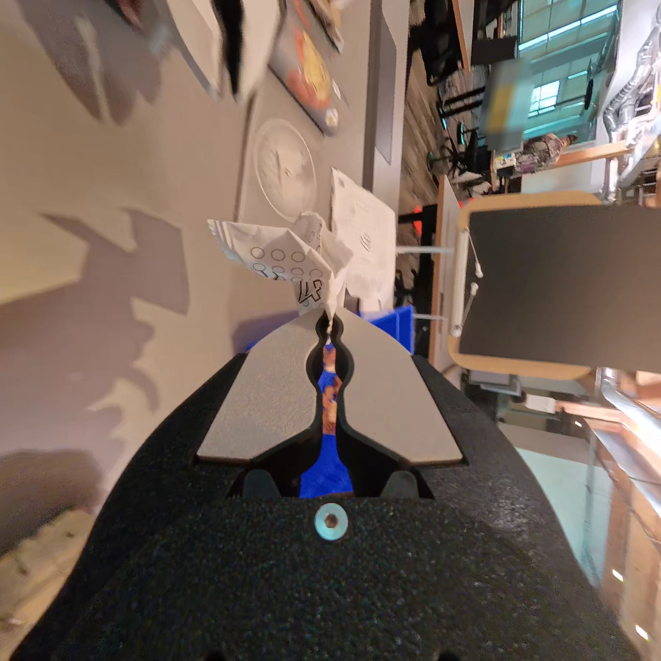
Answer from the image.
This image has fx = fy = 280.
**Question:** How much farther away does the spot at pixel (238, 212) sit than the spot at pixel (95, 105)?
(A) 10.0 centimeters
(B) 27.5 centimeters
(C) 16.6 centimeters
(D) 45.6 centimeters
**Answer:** A

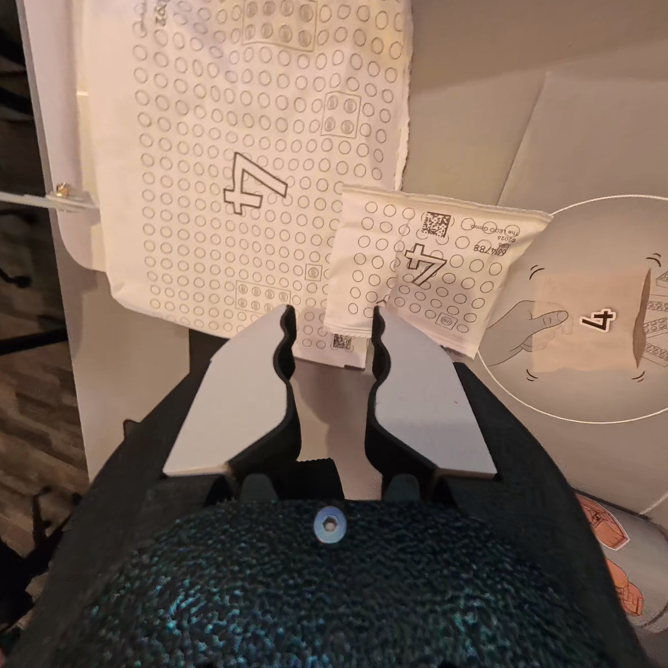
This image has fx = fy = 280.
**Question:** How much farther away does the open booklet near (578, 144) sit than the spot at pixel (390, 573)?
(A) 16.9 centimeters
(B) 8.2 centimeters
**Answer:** B

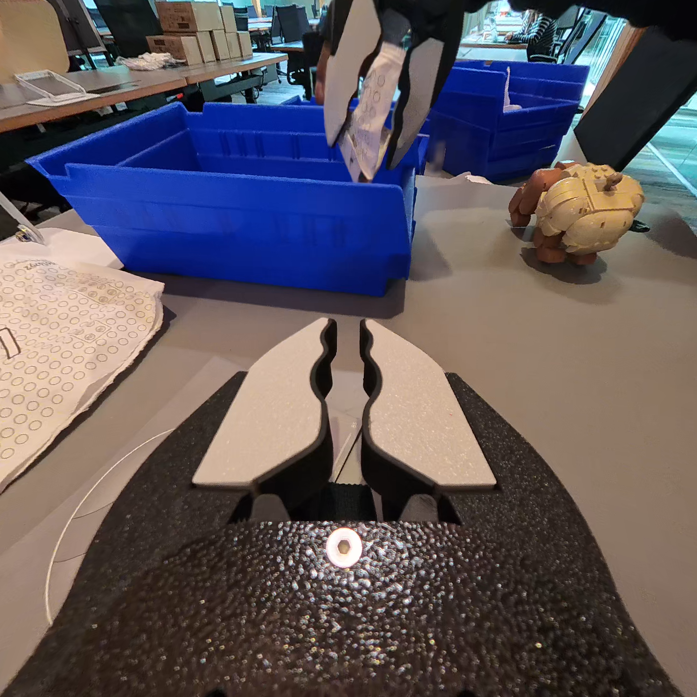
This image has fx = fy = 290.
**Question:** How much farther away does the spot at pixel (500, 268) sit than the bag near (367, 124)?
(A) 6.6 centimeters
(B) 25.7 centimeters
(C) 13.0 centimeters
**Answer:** A

